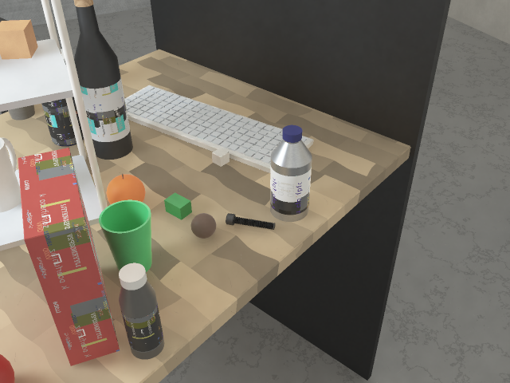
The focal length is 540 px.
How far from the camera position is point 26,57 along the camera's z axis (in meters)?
0.823

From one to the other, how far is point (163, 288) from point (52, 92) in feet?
1.022

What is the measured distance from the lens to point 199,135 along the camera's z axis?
3.496 feet

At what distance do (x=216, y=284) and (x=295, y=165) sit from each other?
21.3 centimetres

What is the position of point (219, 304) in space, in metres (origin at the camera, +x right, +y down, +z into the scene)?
(-0.049, 0.157, 0.747)

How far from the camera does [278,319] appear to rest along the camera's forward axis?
66.98 inches

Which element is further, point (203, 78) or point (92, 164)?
point (203, 78)

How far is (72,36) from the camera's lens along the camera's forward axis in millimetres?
3595

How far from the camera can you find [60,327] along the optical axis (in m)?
0.626

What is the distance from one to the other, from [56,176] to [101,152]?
0.408 m

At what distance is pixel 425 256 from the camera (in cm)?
193.0

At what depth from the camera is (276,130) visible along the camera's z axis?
107.7cm

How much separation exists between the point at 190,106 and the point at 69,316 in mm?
633

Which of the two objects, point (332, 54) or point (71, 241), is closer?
point (71, 241)

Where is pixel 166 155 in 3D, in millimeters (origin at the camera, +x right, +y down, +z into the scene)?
(-172, -69, 1039)

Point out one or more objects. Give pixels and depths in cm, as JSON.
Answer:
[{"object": "cup", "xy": [131, 240], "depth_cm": 73.6}, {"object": "ball", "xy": [203, 225], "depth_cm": 82.7}]

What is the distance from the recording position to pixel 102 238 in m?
0.856
